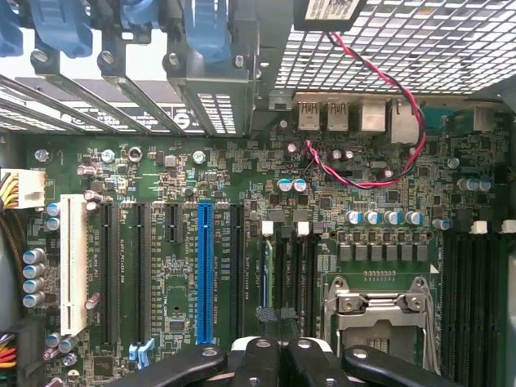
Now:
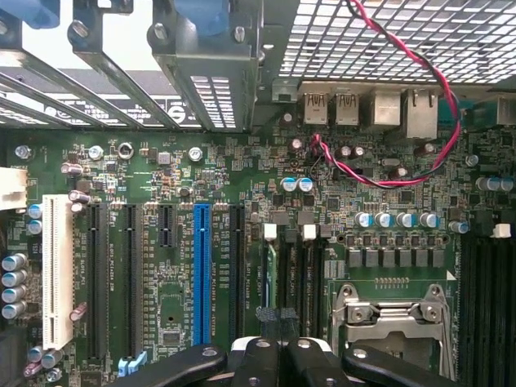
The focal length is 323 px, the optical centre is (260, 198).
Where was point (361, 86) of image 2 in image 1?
[349, 96]
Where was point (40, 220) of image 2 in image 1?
[58, 217]
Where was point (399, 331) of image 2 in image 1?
[386, 320]
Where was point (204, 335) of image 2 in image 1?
[207, 323]
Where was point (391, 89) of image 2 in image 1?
[377, 99]
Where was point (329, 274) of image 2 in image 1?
[322, 268]
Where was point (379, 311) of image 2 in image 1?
[367, 301]
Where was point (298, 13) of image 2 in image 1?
[289, 39]
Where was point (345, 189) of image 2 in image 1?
[337, 189]
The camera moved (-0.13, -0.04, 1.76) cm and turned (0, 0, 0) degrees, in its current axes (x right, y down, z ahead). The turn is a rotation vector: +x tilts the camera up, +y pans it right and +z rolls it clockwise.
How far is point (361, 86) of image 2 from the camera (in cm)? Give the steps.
Same point in image 1: (349, 96)
Lens distortion: small
Corrected for the turn = (349, 96) rotated by (0, 0, 0) degrees = (349, 96)
Parallax in x = 349 - 361 = -12 px
Pixels from centre = 349 - 260 = 89 px
Depth = (focal length * move right - pixels from centre * move ahead) / parallax = (323 * (-0.13) - 89 * 1.76) / (-12) = (-41.99 - 156.64) / (-12) = -198.63 / (-12) = 16.6 cm
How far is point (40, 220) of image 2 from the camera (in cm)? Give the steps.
Same point in image 1: (58, 217)
Lens distortion: small
Corrected for the turn = (58, 217) rotated by (0, 0, 0) degrees = (58, 217)
Parallax in x = 58 - 40 = 18 px
Pixels from centre = 58 - 260 = -202 px
Depth = (focal length * move right - pixels from centre * move ahead) / parallax = (323 * (-0.13) - (-202) * 1.76) / 18 = (-41.99 - (-355.52)) / 18 = 313.53 / 18 = 17.4 cm
